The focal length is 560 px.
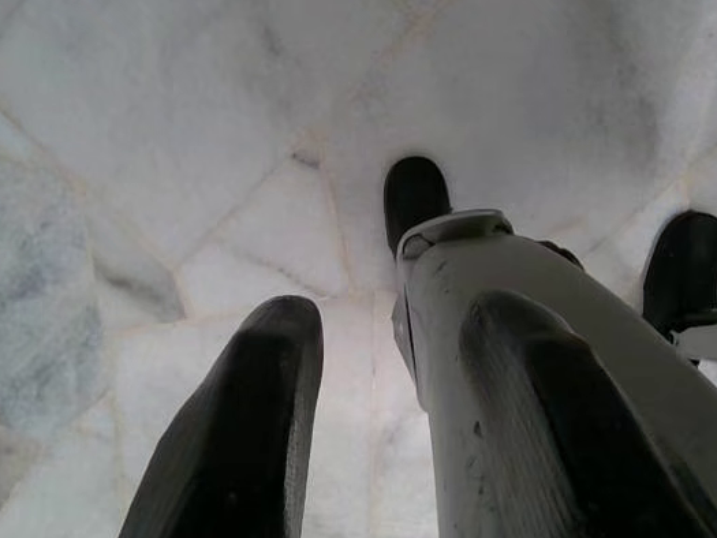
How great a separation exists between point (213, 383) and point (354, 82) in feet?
1.857

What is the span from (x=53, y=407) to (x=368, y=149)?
49.8cm

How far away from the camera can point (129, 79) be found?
1.989ft

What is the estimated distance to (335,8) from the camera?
58.7 cm

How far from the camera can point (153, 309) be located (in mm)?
654

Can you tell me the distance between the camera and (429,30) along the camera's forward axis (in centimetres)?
59.0

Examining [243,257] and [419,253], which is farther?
[243,257]

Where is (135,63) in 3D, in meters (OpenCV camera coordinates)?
(-0.243, -0.224, 0.603)

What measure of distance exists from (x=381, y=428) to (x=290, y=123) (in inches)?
14.66

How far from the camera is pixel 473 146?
0.611 meters

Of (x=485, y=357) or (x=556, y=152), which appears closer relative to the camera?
(x=485, y=357)

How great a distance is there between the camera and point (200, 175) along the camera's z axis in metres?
0.624

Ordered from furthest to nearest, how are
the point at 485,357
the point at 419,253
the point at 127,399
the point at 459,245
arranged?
the point at 127,399
the point at 419,253
the point at 459,245
the point at 485,357

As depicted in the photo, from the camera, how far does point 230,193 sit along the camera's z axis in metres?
0.626

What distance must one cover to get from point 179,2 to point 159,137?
0.144m

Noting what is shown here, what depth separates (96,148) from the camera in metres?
0.622

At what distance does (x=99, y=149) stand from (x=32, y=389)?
311 millimetres

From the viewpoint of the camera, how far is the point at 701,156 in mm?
611

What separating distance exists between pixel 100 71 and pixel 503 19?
0.438 meters

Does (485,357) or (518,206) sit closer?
(485,357)

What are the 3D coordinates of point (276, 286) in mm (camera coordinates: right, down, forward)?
(-95, 20, 643)

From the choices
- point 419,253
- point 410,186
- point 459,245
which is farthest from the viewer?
point 410,186

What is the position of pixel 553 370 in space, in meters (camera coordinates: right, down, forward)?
(0.025, 0.013, 0.072)
